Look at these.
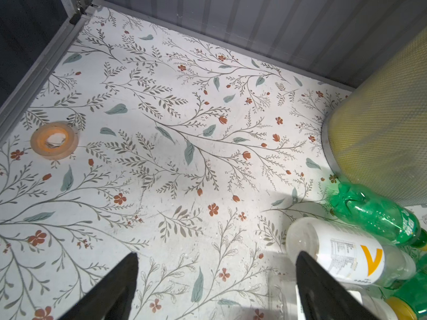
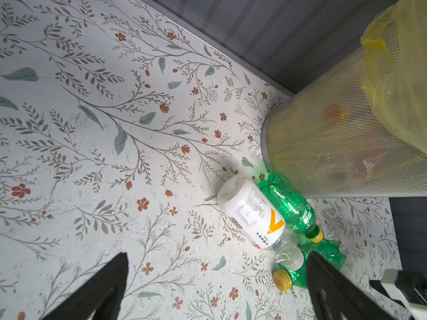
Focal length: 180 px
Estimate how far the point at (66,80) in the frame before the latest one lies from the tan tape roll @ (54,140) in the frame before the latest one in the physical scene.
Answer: 10.1 centimeters
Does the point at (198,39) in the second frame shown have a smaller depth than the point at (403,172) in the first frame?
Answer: no
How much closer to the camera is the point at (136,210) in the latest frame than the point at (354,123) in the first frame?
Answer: 4.8 centimeters
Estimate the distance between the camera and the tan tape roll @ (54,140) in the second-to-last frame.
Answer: 24.9 centimeters
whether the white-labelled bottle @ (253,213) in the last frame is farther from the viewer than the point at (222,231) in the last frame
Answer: no
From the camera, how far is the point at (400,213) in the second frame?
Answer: 64.1 centimeters
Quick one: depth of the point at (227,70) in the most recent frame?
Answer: 39.7 centimeters
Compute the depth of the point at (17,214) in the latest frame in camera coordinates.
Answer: 19.6 centimeters
